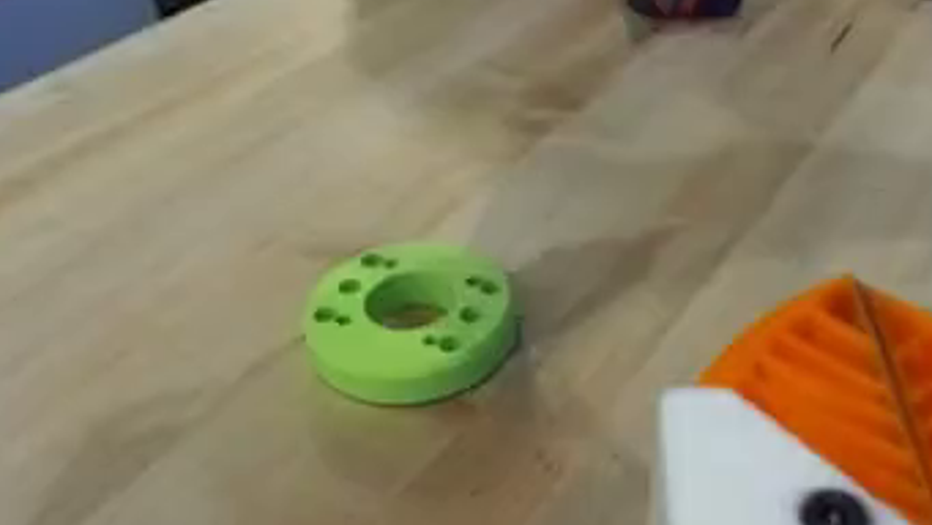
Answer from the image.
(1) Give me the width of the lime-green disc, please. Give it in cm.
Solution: 9 cm.
